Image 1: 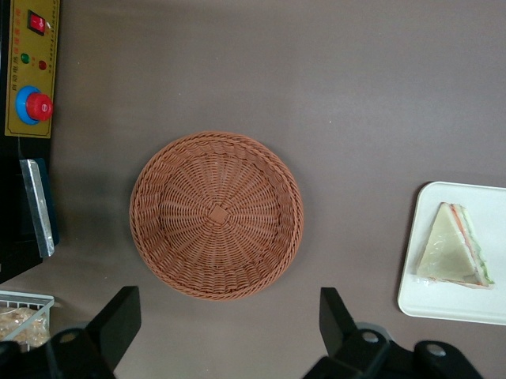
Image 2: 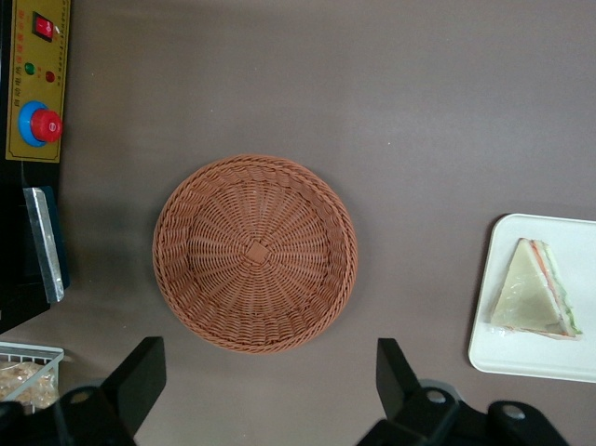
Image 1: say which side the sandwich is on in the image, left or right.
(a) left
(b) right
b

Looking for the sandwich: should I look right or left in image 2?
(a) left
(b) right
b

